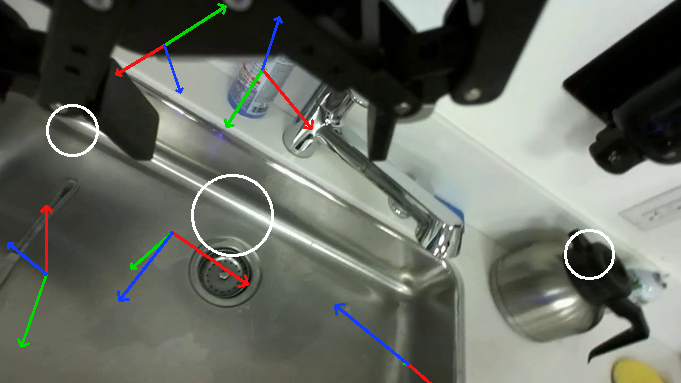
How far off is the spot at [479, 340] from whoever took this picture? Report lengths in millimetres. 657 mm
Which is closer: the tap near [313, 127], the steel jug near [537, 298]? the tap
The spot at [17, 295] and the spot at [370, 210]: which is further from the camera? the spot at [370, 210]
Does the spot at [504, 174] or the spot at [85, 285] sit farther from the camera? the spot at [504, 174]
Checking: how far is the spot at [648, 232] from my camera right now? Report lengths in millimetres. 748 mm
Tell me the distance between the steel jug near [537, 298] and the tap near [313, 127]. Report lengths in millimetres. 485 mm
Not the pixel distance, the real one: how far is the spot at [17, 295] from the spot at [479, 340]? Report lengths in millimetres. 663 mm
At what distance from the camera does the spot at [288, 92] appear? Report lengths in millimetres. 629 mm
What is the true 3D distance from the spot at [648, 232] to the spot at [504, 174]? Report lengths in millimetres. 329 mm
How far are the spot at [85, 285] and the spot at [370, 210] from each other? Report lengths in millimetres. 428 mm
